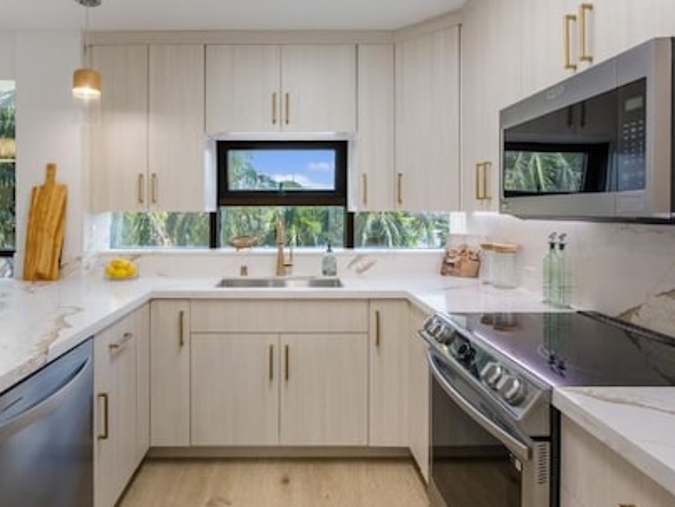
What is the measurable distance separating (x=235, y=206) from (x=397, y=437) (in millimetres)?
1662

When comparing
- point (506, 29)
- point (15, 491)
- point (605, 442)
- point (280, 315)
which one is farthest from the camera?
point (280, 315)

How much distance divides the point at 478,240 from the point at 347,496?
5.14 feet

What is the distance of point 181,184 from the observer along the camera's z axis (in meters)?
2.76

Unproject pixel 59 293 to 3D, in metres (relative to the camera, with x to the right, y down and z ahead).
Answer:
(-1.39, 0.20, 2.25)

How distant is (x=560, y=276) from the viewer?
2.12 meters

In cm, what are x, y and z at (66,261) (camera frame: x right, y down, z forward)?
(-166, 5, 275)

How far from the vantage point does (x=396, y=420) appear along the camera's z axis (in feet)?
8.33

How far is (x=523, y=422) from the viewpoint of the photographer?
116 centimetres

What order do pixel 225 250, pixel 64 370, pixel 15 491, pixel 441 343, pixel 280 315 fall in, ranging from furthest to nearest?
pixel 225 250 > pixel 280 315 > pixel 441 343 > pixel 64 370 > pixel 15 491

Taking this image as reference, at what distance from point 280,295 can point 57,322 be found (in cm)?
107

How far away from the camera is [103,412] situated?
1.80m

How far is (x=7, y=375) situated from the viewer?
110cm

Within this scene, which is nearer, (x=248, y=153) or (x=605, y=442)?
(x=605, y=442)

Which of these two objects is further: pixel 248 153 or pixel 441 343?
pixel 248 153

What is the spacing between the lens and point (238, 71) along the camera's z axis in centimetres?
272

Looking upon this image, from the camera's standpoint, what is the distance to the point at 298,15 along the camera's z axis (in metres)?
2.52

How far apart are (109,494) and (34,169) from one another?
192 centimetres

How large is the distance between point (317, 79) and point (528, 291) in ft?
5.39

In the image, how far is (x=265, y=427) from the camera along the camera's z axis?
248cm

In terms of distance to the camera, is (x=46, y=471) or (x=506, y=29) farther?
(x=506, y=29)

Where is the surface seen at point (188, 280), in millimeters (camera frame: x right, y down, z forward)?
(-919, 157, 2836)

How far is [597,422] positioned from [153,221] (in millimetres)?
2727
